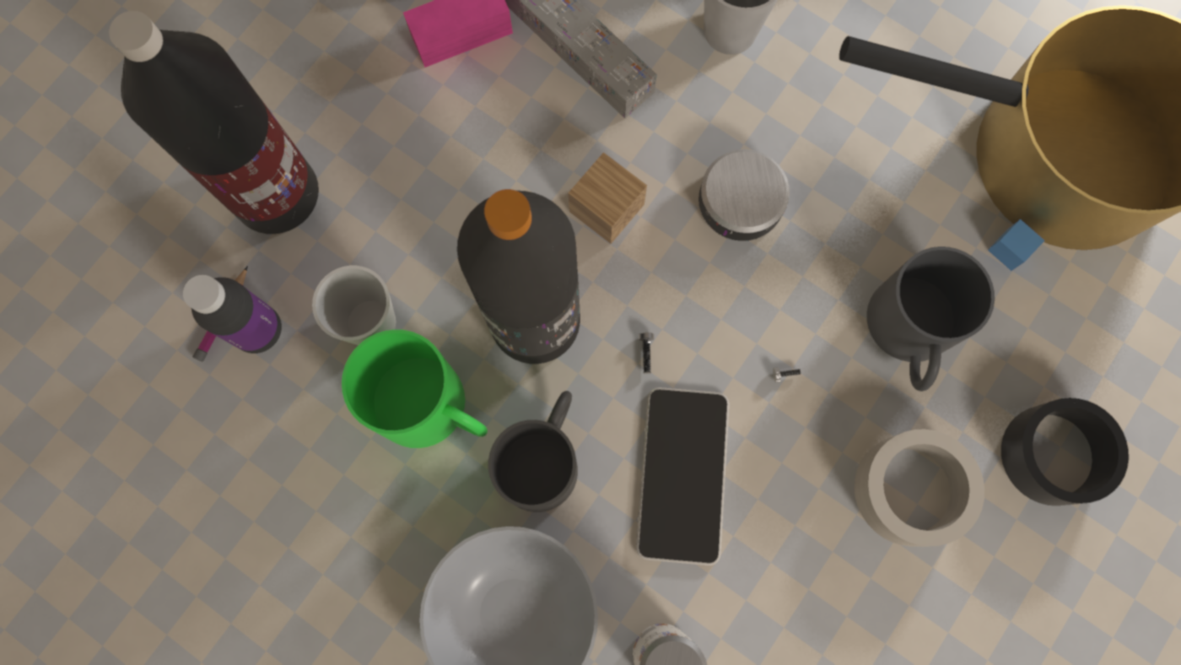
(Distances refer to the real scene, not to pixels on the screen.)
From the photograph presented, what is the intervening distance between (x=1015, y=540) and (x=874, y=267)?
28.4 centimetres

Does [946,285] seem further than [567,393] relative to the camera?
Yes

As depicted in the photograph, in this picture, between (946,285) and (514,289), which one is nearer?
(514,289)

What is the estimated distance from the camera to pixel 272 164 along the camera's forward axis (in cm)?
85.1

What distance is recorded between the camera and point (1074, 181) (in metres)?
0.971

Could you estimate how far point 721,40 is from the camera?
97.8 cm

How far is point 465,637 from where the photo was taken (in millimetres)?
872

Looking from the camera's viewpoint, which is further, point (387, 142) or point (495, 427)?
point (387, 142)

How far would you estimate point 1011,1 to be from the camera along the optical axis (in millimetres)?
1019

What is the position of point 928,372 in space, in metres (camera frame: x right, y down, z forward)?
(0.296, 0.035, 0.857)

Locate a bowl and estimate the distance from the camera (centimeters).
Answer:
(509, 602), 88.5 centimeters

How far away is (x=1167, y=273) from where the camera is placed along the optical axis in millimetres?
955

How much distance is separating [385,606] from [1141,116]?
34.75 inches

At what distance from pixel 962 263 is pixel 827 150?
188mm

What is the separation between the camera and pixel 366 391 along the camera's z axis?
89.4cm

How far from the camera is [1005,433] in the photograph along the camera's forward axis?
916 mm

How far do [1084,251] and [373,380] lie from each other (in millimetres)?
700

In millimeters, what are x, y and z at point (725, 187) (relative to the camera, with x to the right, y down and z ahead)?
(130, -139, 938)
